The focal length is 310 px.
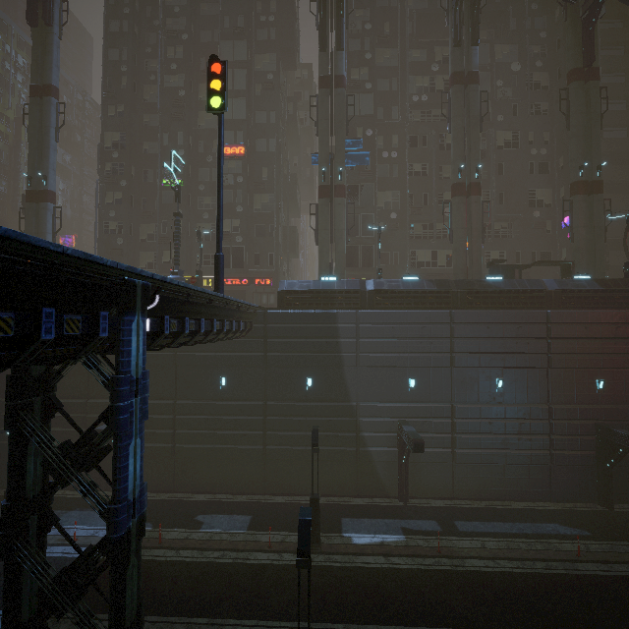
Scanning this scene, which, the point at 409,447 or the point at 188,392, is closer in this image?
the point at 409,447

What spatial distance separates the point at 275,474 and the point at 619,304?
24.9 metres

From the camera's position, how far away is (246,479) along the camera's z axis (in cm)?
2048

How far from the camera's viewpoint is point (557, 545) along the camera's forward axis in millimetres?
15648

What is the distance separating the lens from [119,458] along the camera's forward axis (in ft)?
24.4

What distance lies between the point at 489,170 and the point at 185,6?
35202 millimetres

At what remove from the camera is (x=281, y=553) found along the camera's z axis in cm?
1511

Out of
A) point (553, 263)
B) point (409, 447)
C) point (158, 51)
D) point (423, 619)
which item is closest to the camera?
point (423, 619)

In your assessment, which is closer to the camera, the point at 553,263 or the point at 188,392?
the point at 188,392

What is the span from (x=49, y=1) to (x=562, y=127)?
47.1 metres

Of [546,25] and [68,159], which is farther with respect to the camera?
[68,159]

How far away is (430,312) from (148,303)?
16.7 metres

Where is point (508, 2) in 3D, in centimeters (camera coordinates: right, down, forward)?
(1983, -3187, 3212)

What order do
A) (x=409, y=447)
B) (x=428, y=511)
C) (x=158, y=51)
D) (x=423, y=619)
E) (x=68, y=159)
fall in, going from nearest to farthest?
(x=423, y=619) → (x=409, y=447) → (x=428, y=511) → (x=158, y=51) → (x=68, y=159)

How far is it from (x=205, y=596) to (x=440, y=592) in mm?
9575

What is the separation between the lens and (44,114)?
1040 inches

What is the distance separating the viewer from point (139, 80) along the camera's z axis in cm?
3344

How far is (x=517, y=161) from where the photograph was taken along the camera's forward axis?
31484mm

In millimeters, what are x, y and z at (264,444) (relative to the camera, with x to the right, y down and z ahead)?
(-3267, 8572, 20703)

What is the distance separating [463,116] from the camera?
25.0m

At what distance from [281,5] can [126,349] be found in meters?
42.2

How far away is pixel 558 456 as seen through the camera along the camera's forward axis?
1953 cm

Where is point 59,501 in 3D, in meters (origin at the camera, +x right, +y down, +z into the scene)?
(-15.81, 11.61, 19.50)
